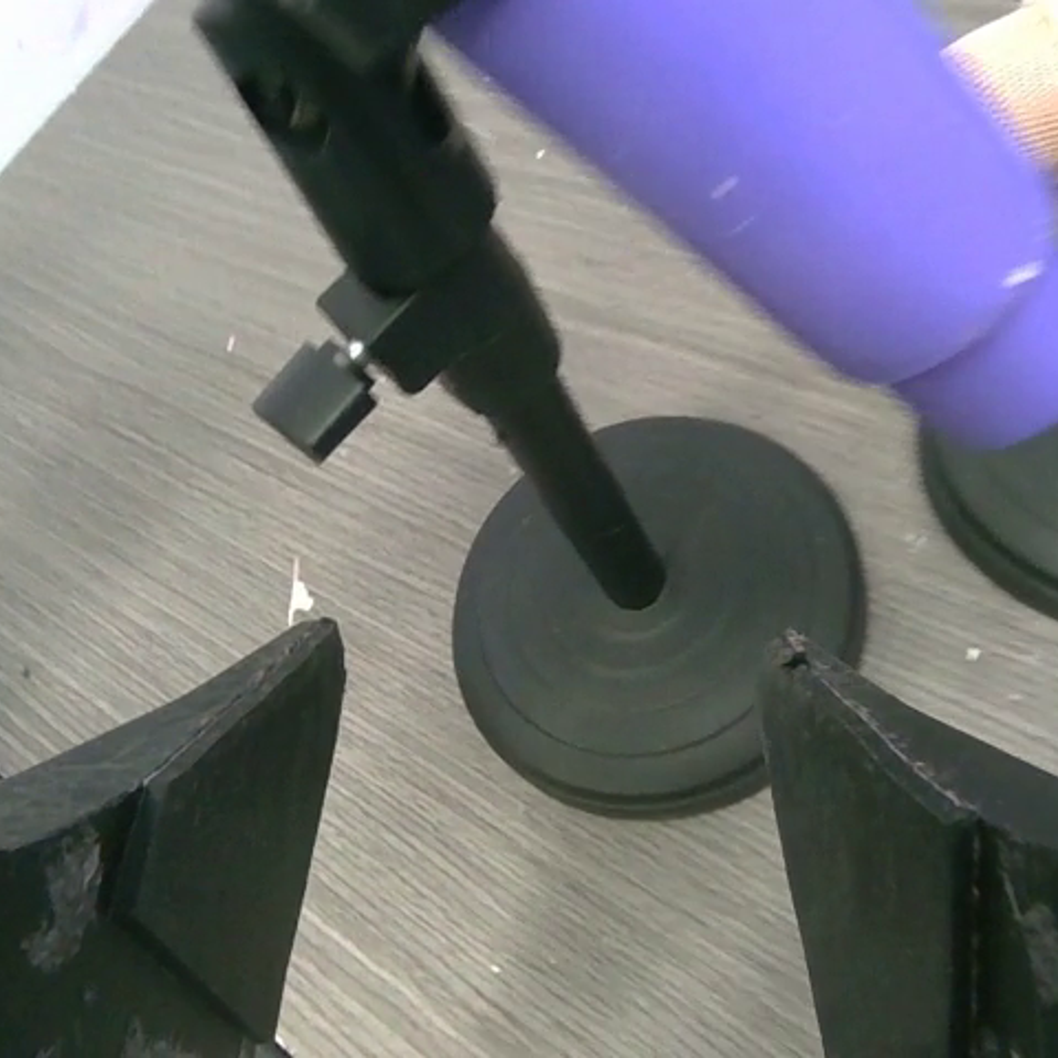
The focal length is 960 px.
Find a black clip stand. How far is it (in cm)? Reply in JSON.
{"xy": [664, 549], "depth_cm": 25.0}
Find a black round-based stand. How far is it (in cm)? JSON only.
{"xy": [613, 693], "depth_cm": 23.9}
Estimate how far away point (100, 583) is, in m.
0.332
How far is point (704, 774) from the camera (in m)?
0.228
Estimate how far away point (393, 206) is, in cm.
12.4
